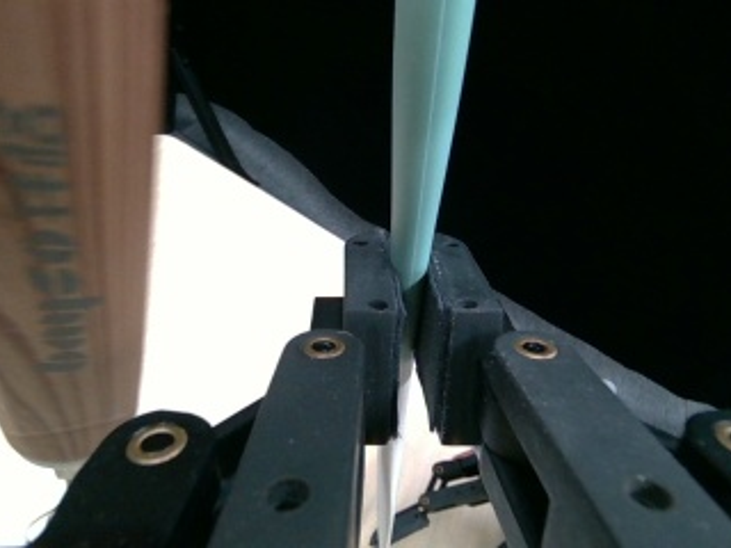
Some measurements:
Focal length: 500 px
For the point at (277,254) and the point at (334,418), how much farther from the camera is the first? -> 48.9 centimeters
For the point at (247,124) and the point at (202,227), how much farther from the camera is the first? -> 103.7 centimeters
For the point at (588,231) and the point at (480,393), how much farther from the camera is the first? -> 100.3 centimeters
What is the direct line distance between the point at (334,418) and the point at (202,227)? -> 51.5 centimeters
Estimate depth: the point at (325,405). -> 6.4 centimeters
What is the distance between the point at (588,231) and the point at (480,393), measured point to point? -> 111.4 centimeters
